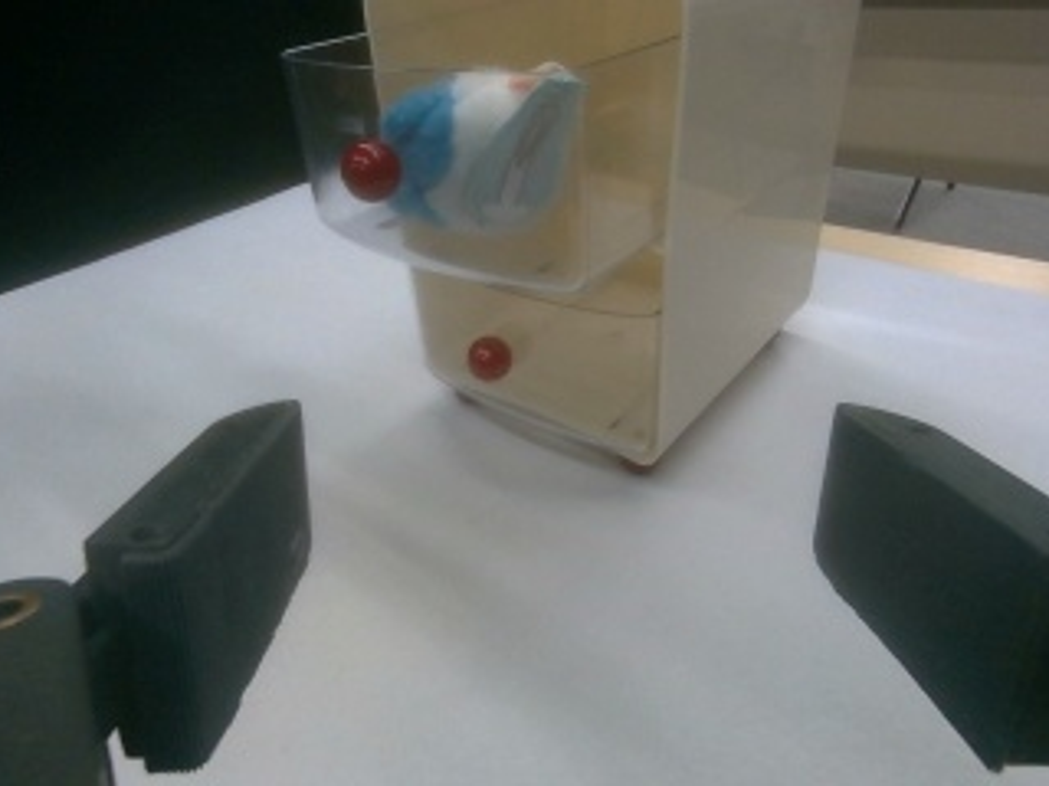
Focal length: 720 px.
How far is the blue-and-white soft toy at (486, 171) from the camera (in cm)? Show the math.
True span ≈ 4.1 cm
Edge pixels: (478, 72), (492, 232)
Span in the image = sqrt((492 - 478)^2 + (232 - 72)^2) = 161 px
Distance from the camera = focal length * true span / span in the image = 720 * 4.1 / 161 = 18.3 cm
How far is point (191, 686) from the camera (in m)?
0.06
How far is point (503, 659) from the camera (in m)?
0.23
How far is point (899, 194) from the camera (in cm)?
230.9
